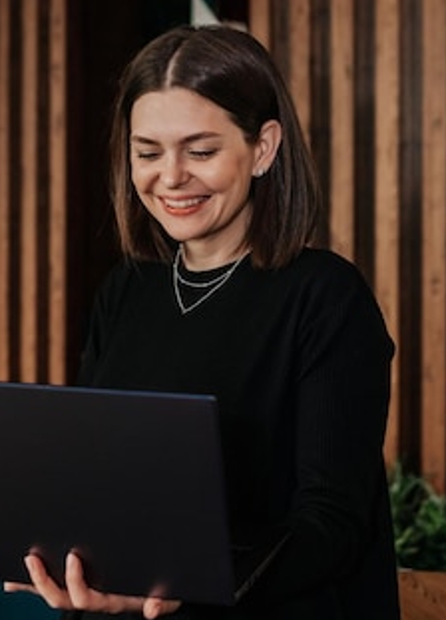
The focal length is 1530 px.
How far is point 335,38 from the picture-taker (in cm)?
582

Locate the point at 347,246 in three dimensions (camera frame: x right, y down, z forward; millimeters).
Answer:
(469, -240, 5789)

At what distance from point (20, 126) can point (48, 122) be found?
168mm

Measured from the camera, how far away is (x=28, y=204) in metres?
7.24

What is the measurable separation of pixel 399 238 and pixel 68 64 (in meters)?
2.18

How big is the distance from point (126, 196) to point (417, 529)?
11.8 feet

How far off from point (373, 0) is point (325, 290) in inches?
167

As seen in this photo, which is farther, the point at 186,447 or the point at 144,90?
the point at 144,90

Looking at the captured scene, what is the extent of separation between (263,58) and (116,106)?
8.2 inches

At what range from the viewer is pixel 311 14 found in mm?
5920

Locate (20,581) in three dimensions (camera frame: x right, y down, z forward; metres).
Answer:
(-0.22, 0.30, 1.66)

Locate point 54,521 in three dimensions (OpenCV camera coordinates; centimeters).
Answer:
(-18, 22, 159)

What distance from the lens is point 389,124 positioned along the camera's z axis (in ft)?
18.5

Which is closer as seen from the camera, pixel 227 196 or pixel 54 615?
pixel 227 196

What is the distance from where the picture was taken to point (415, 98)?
564cm

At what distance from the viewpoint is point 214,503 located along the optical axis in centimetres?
148

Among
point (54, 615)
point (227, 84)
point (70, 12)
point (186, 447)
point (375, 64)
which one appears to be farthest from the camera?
point (70, 12)

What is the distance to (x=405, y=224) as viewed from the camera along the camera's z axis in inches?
222

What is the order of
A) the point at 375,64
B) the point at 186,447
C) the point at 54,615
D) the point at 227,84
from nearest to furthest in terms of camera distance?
the point at 186,447, the point at 227,84, the point at 54,615, the point at 375,64

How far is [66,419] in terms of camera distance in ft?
5.03

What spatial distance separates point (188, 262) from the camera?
190cm

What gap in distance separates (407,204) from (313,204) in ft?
12.6

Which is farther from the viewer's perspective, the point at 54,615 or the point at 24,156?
the point at 24,156
